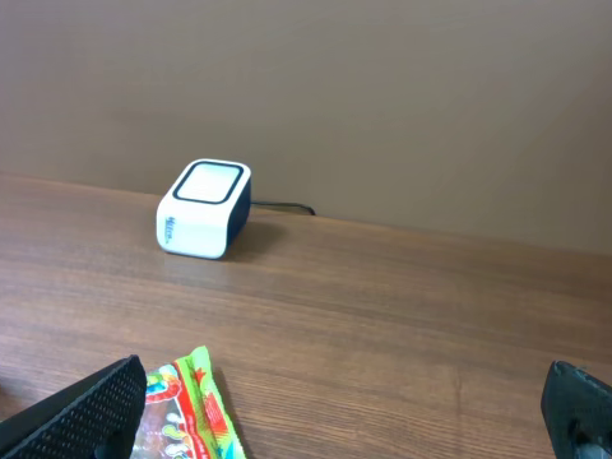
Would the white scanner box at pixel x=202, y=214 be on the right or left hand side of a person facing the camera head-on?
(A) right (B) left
A
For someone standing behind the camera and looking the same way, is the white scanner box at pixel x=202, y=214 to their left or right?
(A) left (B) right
A
